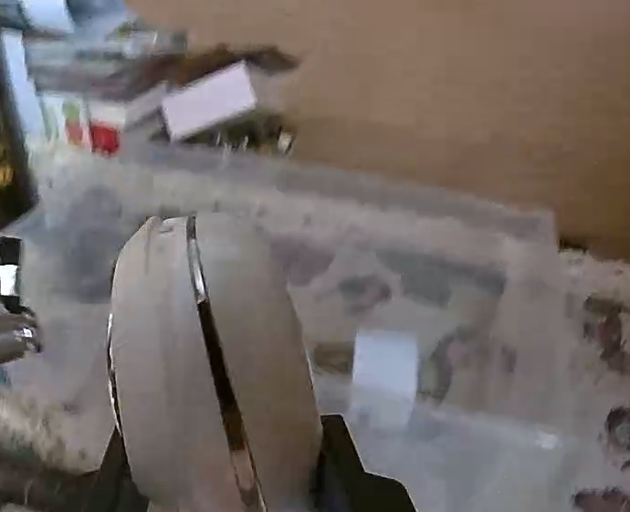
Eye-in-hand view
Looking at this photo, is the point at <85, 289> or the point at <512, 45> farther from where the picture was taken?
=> The point at <512, 45>
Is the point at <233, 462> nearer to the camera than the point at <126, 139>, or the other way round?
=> The point at <233, 462>
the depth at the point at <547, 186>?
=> 16.4 inches
